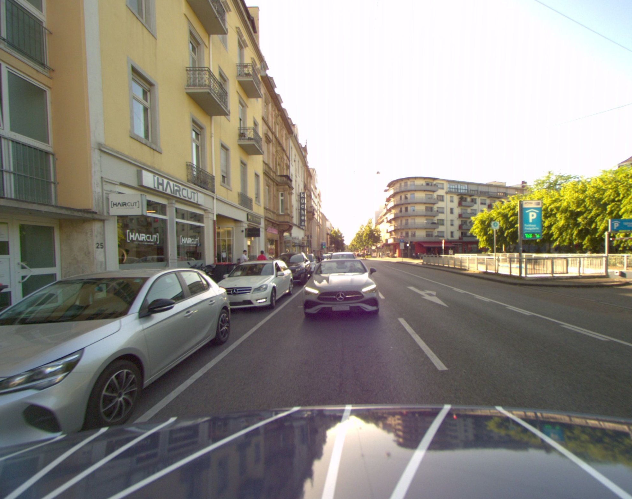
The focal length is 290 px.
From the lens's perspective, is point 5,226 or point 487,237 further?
point 487,237

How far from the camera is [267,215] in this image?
25330 mm

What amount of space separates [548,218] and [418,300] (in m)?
26.0

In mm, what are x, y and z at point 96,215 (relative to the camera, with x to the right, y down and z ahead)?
(-5764, -905, 8596)

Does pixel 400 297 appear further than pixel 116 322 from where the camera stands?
Yes

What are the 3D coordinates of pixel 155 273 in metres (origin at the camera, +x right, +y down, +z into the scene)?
(-5.64, 0.87, 11.19)

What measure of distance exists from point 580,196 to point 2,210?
105 ft

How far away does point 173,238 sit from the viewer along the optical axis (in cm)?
1204

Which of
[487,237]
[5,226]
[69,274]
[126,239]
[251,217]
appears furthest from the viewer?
[487,237]

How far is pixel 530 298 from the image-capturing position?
943 centimetres

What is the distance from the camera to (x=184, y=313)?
14.2ft

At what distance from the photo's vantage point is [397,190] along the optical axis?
213 ft

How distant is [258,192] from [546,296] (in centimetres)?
1971

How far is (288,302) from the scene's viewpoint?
34.4 feet

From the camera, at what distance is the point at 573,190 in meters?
23.8

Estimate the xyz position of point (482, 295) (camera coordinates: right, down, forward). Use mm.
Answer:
(6161, 1686, 10019)

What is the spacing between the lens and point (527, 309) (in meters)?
7.49

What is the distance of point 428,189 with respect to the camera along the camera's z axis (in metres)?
63.0

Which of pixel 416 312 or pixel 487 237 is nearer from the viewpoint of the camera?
pixel 416 312

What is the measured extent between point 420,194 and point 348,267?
5970 centimetres

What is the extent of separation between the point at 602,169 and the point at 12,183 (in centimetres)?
5584

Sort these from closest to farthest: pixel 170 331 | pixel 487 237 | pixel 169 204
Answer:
1. pixel 170 331
2. pixel 169 204
3. pixel 487 237

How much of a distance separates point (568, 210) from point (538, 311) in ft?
76.7
